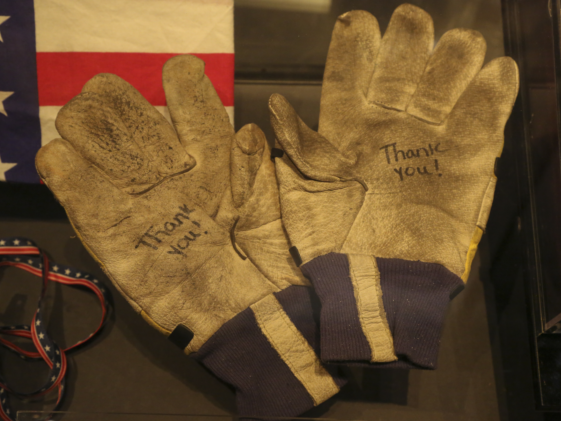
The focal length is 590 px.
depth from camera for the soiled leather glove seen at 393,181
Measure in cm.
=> 42.5cm
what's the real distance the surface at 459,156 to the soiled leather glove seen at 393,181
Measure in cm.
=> 5.1cm
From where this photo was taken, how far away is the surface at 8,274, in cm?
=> 47.1cm
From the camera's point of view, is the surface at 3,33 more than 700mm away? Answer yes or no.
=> no
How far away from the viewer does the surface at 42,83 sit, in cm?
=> 48.0cm
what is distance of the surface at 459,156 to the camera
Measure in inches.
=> 16.7in
